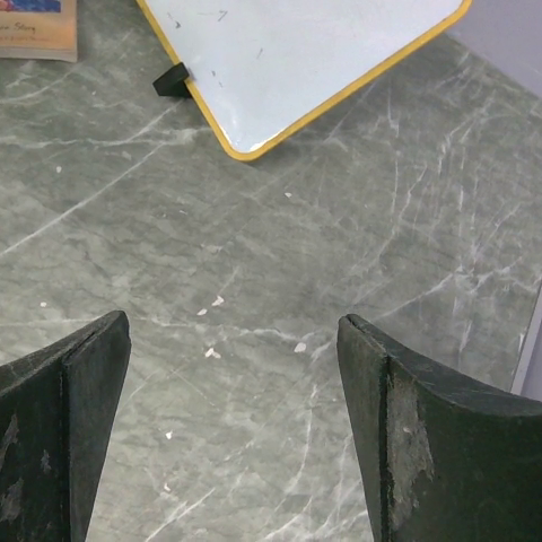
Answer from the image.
- Which is the closer one to the gripper tips, the small picture book at pixel <11, 28> or the white board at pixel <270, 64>?
A. the white board
B. the small picture book
- A. the white board
